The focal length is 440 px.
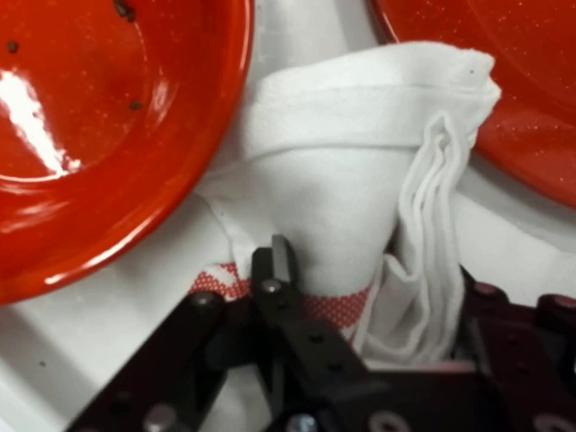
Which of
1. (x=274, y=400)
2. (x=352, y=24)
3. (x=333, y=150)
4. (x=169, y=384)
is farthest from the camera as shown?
(x=352, y=24)

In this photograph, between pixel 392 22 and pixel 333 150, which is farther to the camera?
pixel 392 22

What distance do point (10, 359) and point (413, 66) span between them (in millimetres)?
164

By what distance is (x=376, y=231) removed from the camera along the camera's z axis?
13.8 cm

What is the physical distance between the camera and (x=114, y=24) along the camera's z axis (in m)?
0.171

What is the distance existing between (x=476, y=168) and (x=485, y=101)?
5.0 cm

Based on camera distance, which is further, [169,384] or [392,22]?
[392,22]

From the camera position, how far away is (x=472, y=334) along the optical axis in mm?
113

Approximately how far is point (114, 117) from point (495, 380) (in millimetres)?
153

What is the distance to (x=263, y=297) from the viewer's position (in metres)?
0.122

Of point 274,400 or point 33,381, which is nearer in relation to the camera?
point 274,400

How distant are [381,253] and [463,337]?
0.112 feet

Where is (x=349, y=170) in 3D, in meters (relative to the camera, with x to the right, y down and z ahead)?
(0.019, -0.014, 0.135)

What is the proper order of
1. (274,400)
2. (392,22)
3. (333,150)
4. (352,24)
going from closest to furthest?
(274,400)
(333,150)
(392,22)
(352,24)

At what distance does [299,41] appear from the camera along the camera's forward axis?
186 mm

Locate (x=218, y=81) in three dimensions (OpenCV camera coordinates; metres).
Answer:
(-0.021, -0.040, 0.129)

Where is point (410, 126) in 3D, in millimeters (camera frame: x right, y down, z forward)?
(38, -28, 138)

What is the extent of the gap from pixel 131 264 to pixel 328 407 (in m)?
0.116

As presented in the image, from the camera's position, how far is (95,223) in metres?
0.130

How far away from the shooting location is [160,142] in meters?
0.155

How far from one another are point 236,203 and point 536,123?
4.85 inches

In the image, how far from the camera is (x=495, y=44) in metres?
0.191

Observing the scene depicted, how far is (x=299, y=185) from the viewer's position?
0.138 m
